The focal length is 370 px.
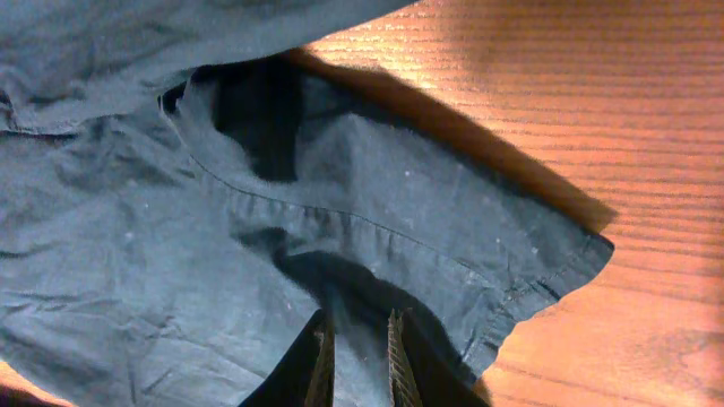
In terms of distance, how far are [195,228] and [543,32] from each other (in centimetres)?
18.9

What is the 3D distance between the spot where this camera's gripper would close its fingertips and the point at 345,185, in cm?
8.4

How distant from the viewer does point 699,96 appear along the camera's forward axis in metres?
0.13

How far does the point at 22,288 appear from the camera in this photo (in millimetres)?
258

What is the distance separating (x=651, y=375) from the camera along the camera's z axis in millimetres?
184

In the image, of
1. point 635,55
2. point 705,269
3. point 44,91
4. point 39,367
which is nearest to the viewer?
point 635,55

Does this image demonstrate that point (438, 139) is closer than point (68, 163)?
Yes

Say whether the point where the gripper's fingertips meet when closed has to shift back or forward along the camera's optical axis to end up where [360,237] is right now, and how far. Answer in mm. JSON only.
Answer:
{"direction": "forward", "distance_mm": 85}

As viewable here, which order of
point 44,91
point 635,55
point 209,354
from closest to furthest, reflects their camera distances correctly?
point 635,55
point 44,91
point 209,354

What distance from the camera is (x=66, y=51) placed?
170 mm

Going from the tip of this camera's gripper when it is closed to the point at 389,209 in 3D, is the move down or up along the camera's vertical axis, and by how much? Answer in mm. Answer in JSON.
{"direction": "up", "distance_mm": 31}

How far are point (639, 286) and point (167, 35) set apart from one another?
0.769 ft

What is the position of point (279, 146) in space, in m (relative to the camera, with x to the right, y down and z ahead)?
(-0.035, -0.025, 0.164)

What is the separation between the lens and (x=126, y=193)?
0.20 metres

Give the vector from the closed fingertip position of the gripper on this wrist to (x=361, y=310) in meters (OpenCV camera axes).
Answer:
(0.002, 0.023, 0.099)

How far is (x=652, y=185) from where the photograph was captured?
0.472 ft

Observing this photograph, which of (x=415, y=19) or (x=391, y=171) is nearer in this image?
(x=415, y=19)

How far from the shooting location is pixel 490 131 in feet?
0.49

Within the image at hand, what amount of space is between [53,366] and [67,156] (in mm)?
200

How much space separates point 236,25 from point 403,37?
66 millimetres

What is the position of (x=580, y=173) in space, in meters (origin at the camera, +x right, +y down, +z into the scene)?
(0.090, -0.011, 0.148)

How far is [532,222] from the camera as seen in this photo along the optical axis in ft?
0.51

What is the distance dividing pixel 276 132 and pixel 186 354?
0.19 meters

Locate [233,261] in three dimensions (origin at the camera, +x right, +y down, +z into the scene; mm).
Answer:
(-70, 34, 206)

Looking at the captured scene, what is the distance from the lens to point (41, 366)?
29.2cm

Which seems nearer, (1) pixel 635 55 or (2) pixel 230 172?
(1) pixel 635 55

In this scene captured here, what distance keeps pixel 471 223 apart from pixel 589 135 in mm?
57
